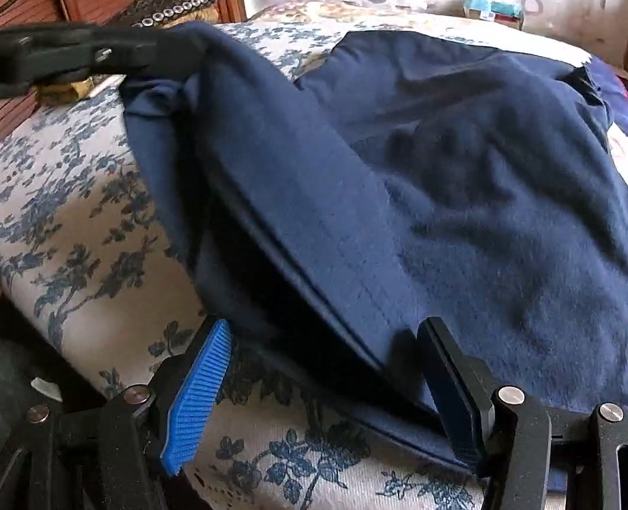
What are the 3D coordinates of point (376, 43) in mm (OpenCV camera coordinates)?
(60, -204, 318)

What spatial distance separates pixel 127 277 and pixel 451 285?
0.548 ft

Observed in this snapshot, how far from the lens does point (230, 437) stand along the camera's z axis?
0.13 m

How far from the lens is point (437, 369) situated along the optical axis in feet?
0.31

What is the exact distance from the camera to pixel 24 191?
260mm

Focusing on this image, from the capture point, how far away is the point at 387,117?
0.25m

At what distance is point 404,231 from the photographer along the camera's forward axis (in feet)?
0.58

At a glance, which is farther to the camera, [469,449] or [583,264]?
[583,264]

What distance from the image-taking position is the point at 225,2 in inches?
45.69

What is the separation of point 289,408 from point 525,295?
0.11 m

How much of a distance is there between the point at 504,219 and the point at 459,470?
0.385ft

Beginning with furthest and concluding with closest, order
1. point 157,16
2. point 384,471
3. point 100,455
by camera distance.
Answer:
1. point 157,16
2. point 384,471
3. point 100,455

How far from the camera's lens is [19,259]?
0.20m

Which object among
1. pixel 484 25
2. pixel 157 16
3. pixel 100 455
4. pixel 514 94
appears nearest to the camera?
pixel 100 455

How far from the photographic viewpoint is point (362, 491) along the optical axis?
11.6 centimetres

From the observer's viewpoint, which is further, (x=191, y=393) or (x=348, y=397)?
(x=348, y=397)

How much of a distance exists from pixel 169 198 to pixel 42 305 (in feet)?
0.41

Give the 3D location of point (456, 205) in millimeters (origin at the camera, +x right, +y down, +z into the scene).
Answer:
(73, -25, 181)

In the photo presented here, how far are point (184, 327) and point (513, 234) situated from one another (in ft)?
0.53

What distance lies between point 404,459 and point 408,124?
0.20 meters

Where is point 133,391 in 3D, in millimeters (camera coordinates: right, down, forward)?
(-43, 33, 77)

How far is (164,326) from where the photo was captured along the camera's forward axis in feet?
0.56
